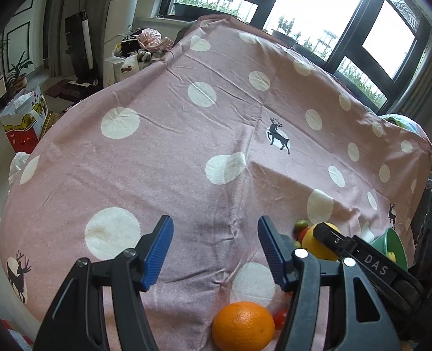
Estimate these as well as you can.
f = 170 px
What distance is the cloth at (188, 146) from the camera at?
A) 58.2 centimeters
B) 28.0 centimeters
B)
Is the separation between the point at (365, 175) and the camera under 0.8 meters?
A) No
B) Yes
B)
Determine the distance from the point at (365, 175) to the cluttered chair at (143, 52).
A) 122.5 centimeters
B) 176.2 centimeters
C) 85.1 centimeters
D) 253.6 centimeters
C)
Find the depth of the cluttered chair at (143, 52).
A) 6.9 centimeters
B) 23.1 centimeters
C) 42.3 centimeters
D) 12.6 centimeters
C)
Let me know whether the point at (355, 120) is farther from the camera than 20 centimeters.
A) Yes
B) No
A)
